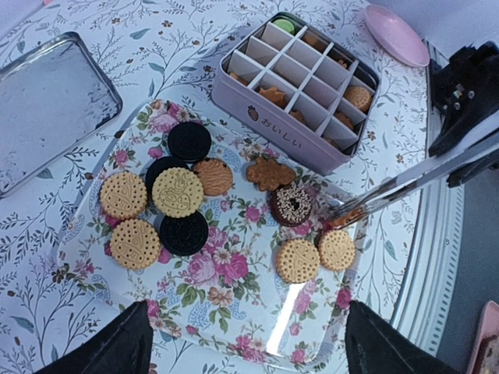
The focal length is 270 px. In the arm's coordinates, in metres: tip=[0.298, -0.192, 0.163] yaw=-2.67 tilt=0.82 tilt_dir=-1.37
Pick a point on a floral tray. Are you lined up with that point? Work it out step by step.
Floral tray: at (227, 305)
Spot straight below the gripper: (203, 290)
Error right in the picture ≈ 0.024 m
Error up in the picture ≈ -0.015 m
Picture right, in the arm's axes = (cos(yaw), sin(yaw)) = (cos(-2.67), sin(-2.67)) = (-0.891, -0.454)
Picture up, in the arm's axes = (-sin(yaw), cos(yaw)) = (0.454, -0.891)
Move = error right * picture right + error up * picture up = 0.024 * (-0.891, -0.454) + (-0.015) * (0.454, -0.891) = (-0.028, 0.002) m
Target = tip + move = (0.298, -0.192) + (-0.028, 0.002) = (0.270, -0.190) m
Distance to move = sqrt((-0.028)^2 + 0.002^2) = 0.028 m
Lined up (within 0.02 m)? 0.028 >= 0.02, so no
